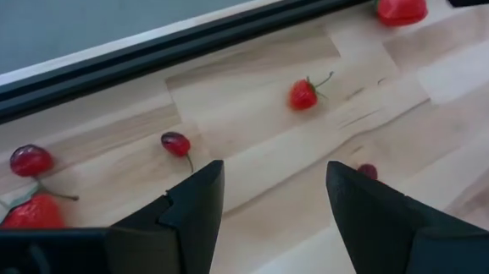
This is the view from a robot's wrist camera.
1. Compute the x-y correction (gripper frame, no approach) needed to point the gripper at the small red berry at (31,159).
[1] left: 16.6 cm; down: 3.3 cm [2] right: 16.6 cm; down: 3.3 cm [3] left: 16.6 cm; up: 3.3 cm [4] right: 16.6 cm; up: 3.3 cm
1
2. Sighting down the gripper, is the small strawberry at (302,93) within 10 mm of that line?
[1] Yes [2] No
2
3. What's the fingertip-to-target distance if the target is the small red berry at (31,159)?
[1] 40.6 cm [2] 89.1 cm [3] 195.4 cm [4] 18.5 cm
4
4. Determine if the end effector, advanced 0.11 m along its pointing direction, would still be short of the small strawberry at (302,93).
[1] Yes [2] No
1
